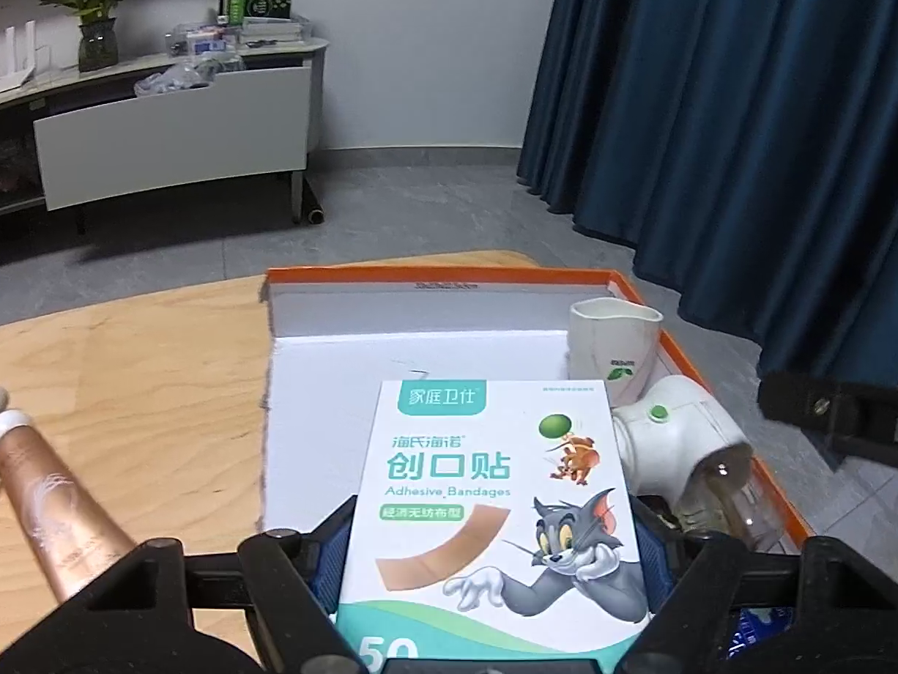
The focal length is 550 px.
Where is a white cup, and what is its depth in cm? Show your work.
Position in the image: (612, 342)
Endpoints: (568, 347), (658, 356)
Size in the image = sqrt((658 - 568)^2 + (356 - 347)^2) = 90 px
Physical size: about 5.1 cm
Depth = focal length * physical size / size in the image = 550 * 5.1 / 90 = 31.2 cm
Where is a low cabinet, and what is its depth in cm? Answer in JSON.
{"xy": [174, 130], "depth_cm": 85.6}
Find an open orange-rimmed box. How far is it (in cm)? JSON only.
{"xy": [438, 277], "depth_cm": 31.9}
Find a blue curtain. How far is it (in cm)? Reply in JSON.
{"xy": [789, 100], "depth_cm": 83.5}
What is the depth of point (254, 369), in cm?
29.2
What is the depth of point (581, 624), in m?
0.104
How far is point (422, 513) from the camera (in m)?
0.124
